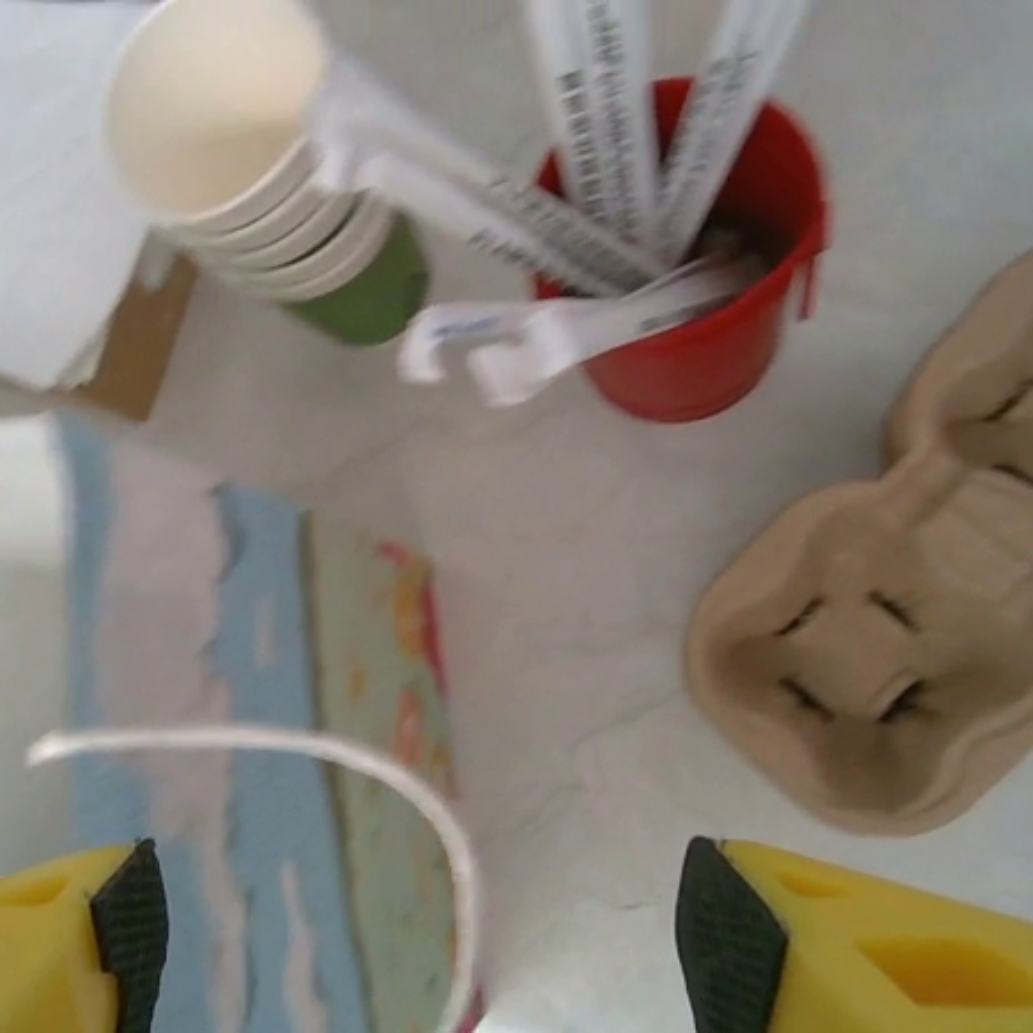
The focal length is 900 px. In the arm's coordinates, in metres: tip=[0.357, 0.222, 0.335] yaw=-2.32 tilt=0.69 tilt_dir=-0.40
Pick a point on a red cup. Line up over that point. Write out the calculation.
Red cup: pixel (685, 375)
Where the gripper would land: (615, 751)
Error right in the image ≈ 0.039 m
Error up in the image ≈ 0.146 m
Image right, in the arm's axes = (cos(yaw), sin(yaw)) = (cos(-2.32), sin(-2.32)) = (-0.681, -0.732)
Image up, in the arm's axes = (-sin(yaw), cos(yaw)) = (0.732, -0.681)
Move = error right * image right + error up * image up = 0.039 * (-0.681, -0.732) + 0.146 * (0.732, -0.681) = (0.080, -0.128) m
Goal = tip + move = (0.357, 0.222) + (0.080, -0.128) = (0.437, 0.094) m
Length of the move = sqrt(0.080^2 + (-0.128)^2) = 0.151 m
Already lined up (within 0.02 m)? 0.151 >= 0.02, so no
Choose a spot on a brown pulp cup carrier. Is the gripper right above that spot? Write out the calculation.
Brown pulp cup carrier: pixel (883, 644)
Where the gripper would land: (615, 751)
Error right in the image ≈ 0.102 m
Error up in the image ≈ 0.040 m
Image right, in the arm's axes = (cos(yaw), sin(yaw)) = (cos(-2.32), sin(-2.32)) = (-0.681, -0.732)
Image up, in the arm's axes = (-sin(yaw), cos(yaw)) = (0.732, -0.681)
Move = error right * image right + error up * image up = 0.102 * (-0.681, -0.732) + 0.040 * (0.732, -0.681) = (-0.040, -0.102) m
Goal = tip + move = (0.357, 0.222) + (-0.040, -0.102) = (0.317, 0.120) m
Length of the move = sqrt((-0.040)^2 + (-0.102)^2) = 0.110 m
Lined up (within 0.02 m)? 0.110 >= 0.02, so no
